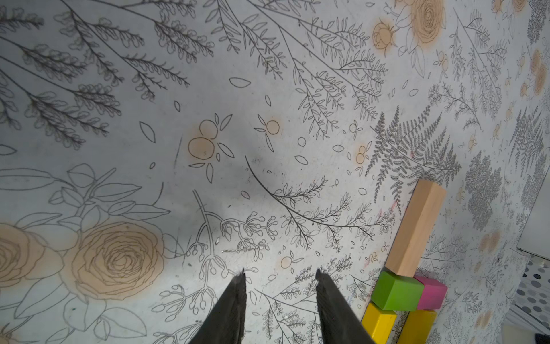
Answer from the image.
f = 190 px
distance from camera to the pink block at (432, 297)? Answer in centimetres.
Approximately 22.4 cm.
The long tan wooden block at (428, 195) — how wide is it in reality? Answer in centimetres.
It measures about 3.0 cm.
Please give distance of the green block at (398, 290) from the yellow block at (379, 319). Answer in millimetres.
That's roughly 31 mm.
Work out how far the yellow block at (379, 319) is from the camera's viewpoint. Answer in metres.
The depth is 0.184 m.
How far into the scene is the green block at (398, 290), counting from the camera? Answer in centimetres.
About 18.5 cm from the camera.
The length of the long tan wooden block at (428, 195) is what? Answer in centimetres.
It's about 8.7 cm long.
